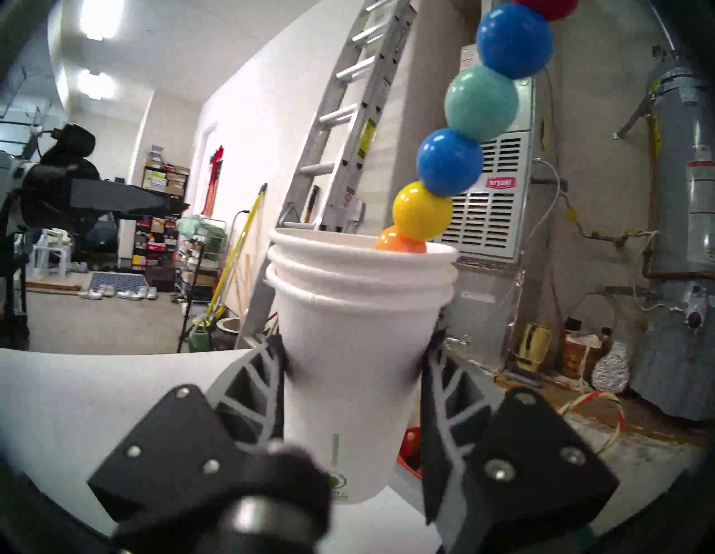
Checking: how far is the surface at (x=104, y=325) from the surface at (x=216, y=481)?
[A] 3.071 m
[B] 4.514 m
[A] 3.071 m
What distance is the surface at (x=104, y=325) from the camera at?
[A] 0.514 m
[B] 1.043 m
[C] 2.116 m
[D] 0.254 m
[C] 2.116 m
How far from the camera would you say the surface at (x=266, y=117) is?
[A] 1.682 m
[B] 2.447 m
[B] 2.447 m
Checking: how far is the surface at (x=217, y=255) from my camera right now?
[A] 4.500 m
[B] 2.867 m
[B] 2.867 m
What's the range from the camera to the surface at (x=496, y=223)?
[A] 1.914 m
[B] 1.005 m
[B] 1.005 m
